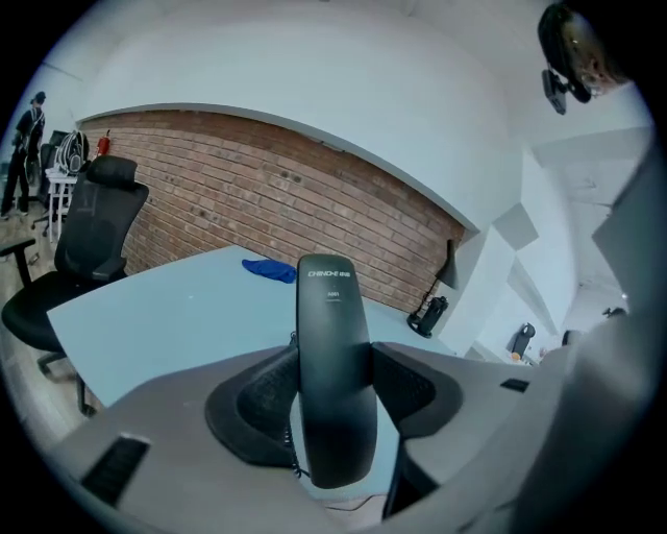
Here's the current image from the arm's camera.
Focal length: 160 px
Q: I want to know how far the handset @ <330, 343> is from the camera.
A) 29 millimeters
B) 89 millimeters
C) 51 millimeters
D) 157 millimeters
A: B
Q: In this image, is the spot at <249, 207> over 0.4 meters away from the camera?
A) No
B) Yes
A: B
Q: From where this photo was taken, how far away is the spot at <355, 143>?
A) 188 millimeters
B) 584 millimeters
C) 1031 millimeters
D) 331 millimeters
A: B
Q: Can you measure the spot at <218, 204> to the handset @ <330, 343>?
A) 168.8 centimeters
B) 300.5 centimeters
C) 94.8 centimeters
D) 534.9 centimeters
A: C
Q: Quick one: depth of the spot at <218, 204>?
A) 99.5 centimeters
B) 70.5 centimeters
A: B
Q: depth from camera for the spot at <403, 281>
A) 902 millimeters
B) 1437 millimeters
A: A
